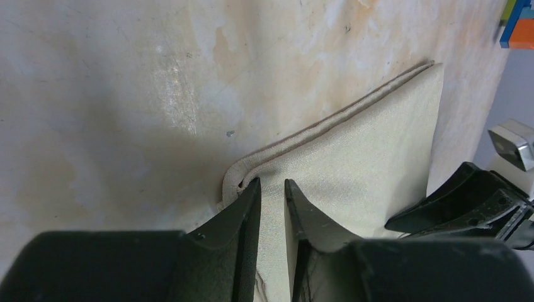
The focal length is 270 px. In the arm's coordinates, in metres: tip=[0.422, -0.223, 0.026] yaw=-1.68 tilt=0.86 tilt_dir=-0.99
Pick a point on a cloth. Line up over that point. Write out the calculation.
Cloth: at (354, 160)
Going straight down, the gripper lands at: (260, 180)
Offset right in the picture ≈ 0.097 m
Offset up in the picture ≈ -0.014 m (measured parallel to the ground, though from here the point appears above the landing spot)
Picture right, in the arm's axes = (cos(yaw), sin(yaw)) = (cos(-1.68), sin(-1.68)) = (-0.109, -0.994)
Picture up, in the arm's axes = (-sin(yaw), cos(yaw)) = (0.994, -0.109)
Move = offset right · picture right + offset up · picture up = 0.097 · (-0.109, -0.994) + (-0.014) · (0.994, -0.109) = (-0.024, -0.095) m
New position = tip + move = (0.422, -0.223) + (-0.024, -0.095) = (0.398, -0.318) m
Distance to move = √((-0.024)² + (-0.095)²) = 0.098 m
Lined up before moving (within 0.02 m)? 0.098 ≥ 0.02, so no
